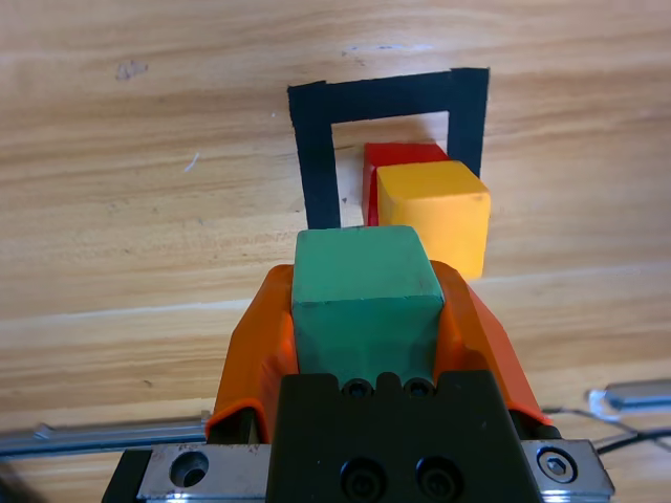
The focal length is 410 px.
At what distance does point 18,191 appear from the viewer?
0.766ft

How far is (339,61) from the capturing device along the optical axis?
203mm

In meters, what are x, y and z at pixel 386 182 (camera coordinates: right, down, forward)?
(0.022, -0.030, 0.173)

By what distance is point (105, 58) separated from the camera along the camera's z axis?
200mm

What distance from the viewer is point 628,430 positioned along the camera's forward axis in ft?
1.171

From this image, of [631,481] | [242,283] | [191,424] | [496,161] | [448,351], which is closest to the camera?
[448,351]

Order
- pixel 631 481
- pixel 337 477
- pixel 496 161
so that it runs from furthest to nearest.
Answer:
pixel 631 481 → pixel 496 161 → pixel 337 477

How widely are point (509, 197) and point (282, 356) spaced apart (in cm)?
19.3

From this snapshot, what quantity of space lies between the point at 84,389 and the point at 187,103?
9.49 inches

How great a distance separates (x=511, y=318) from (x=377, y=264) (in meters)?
0.208

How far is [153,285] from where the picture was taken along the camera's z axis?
10.58 inches

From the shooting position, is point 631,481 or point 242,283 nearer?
point 242,283

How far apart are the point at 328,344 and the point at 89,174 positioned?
0.628 ft

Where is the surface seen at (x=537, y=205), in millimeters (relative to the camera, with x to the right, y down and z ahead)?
(121, -29, 246)

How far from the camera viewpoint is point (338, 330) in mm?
113

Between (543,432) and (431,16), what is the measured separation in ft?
0.613

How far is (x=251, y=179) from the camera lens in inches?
9.20

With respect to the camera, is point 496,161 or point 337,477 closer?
point 337,477

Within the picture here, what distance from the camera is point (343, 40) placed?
0.199 metres

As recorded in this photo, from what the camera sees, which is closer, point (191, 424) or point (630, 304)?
point (630, 304)

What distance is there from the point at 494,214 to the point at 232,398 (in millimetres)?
207

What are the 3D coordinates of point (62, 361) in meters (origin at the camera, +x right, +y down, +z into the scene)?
(-0.200, 0.078, 0.301)

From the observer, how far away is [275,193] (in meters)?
0.238
